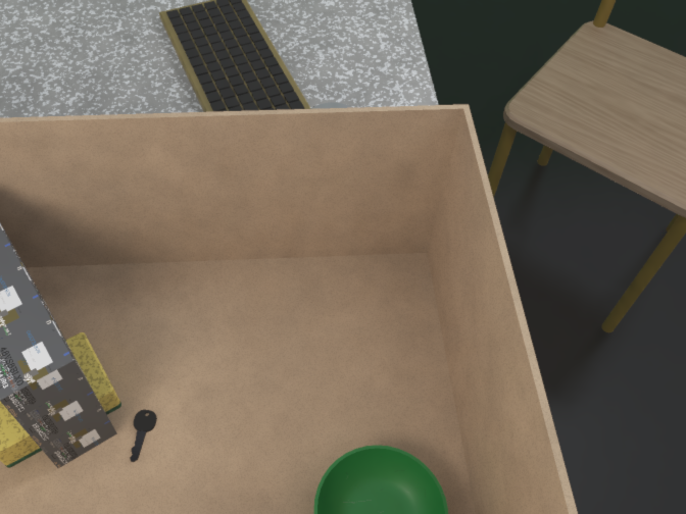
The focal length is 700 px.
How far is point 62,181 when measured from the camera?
2.131 feet

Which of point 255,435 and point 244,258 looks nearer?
point 255,435

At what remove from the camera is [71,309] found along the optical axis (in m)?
0.73

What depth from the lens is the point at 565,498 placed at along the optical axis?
0.42 m

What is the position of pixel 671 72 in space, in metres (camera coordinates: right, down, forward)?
(0.705, -0.396, 1.538)

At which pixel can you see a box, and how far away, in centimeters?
[14,330], 53.9 centimeters

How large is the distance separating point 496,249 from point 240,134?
0.25 metres

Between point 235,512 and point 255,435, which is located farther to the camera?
point 255,435

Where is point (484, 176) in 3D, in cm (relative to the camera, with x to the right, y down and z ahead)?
(11.4, -6.5, 57.3)

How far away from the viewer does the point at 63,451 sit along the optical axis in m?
0.61

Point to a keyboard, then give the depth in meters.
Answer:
(230, 58), 0.953 meters

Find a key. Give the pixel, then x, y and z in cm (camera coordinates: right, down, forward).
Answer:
[142, 428], at (-19.1, 16.3, 65.5)

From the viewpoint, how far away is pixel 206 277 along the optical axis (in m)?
0.76

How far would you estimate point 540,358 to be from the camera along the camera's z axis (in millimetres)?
1639

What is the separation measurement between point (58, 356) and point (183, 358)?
0.19m

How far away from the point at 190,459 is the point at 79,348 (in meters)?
0.15

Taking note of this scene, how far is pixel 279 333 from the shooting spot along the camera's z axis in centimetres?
72.5

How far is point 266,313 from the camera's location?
0.74m

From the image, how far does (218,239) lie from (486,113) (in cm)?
153.2
